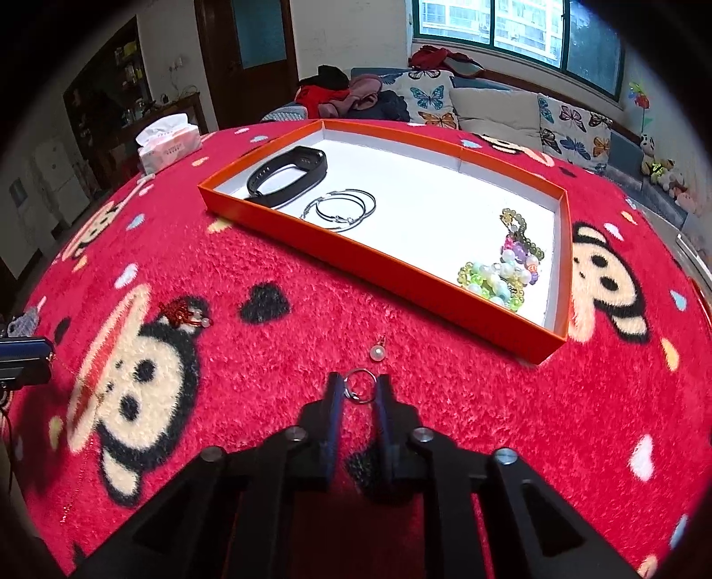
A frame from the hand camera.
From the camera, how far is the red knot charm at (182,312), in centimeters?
15.0

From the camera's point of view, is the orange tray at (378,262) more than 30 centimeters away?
nope

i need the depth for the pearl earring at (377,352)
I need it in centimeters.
13.7

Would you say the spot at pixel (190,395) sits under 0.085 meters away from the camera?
nope

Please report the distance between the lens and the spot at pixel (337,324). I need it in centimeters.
15.0

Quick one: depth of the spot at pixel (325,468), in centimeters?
6.7

